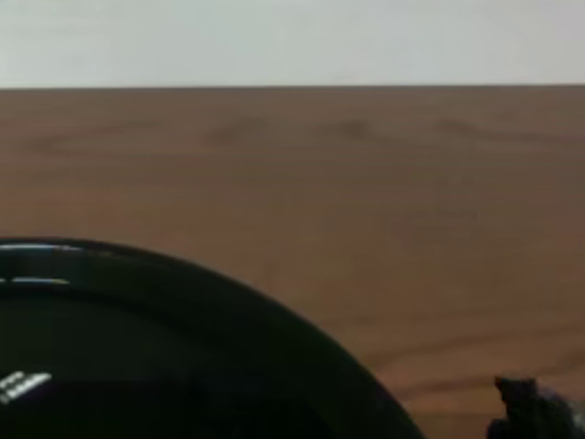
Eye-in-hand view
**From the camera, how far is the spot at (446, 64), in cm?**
62.2

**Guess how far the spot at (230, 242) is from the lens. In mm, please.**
423

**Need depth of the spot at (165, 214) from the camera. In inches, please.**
17.3

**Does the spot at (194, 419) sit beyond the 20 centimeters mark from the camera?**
Yes

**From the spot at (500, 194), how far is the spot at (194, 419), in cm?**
26.6

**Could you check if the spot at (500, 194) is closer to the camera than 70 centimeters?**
Yes

